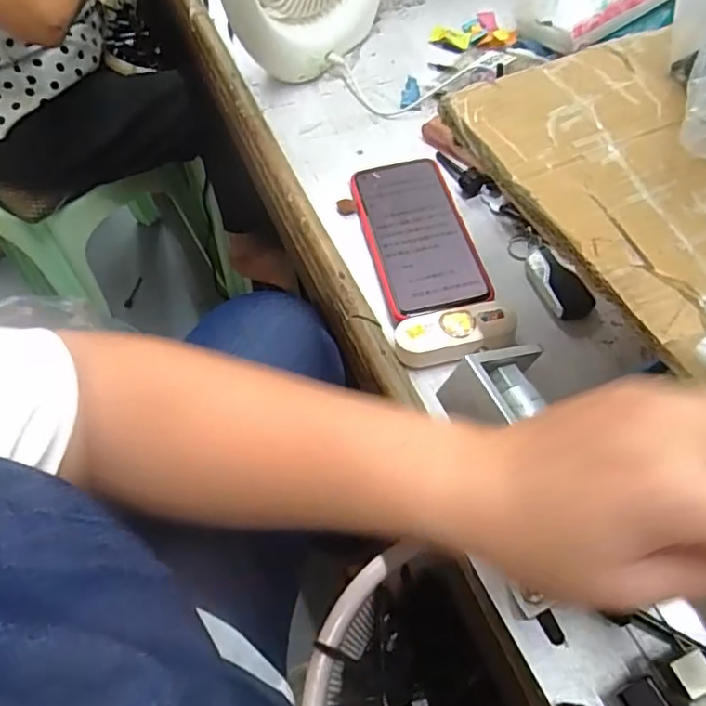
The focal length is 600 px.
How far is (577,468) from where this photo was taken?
7.81 inches

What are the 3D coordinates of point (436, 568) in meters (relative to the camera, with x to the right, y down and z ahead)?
(0.073, 0.190, 0.524)

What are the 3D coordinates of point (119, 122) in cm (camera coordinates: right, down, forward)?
(-31.3, -30.9, 79.8)

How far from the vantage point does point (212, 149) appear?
860 millimetres

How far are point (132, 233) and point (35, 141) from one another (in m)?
0.693

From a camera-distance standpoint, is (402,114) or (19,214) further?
(19,214)

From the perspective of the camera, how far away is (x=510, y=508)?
21.2 centimetres

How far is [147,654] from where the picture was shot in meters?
0.208

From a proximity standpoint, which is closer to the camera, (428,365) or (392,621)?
(428,365)

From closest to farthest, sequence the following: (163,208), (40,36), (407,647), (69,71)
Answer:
(407,647)
(40,36)
(69,71)
(163,208)

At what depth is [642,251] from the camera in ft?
0.966

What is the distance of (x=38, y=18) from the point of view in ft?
2.034

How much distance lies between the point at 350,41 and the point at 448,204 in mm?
239

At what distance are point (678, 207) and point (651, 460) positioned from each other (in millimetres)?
182

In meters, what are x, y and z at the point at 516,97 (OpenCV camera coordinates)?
(0.099, -0.155, 0.361)

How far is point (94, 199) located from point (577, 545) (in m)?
0.936

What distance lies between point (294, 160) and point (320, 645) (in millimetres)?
420

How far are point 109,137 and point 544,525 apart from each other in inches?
31.21

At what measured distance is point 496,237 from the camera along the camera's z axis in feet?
1.601

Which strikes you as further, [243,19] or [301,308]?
[243,19]

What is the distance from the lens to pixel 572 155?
1.098 feet

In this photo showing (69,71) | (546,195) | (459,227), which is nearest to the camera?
(546,195)

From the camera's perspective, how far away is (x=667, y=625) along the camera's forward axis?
30.1 cm
